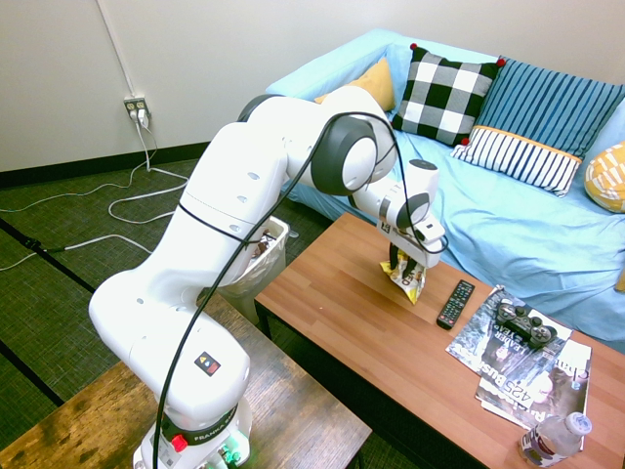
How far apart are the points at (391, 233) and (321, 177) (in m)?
0.603
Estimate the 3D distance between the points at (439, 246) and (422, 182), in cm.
18.3
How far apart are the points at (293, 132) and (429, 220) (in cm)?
55.7
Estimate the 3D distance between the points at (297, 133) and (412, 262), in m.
0.631
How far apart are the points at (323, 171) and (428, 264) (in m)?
0.573
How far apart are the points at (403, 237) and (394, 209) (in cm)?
19.1
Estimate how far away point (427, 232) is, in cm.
91.4
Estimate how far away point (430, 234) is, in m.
0.911
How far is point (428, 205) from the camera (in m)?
0.860
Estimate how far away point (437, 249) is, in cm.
93.1
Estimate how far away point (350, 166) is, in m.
0.456
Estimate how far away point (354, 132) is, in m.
0.459
